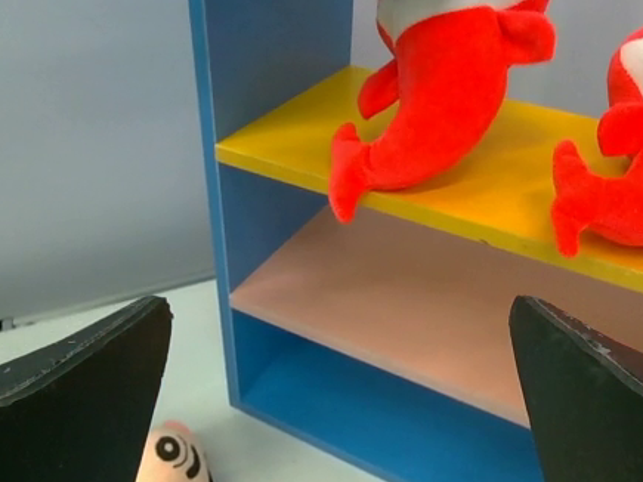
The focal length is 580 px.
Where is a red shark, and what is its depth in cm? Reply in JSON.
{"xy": [454, 33], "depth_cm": 31.4}
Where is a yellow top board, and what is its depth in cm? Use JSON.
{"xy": [494, 198], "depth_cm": 35.0}
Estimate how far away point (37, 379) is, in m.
0.09
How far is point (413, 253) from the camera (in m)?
0.52
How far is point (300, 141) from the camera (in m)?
0.40
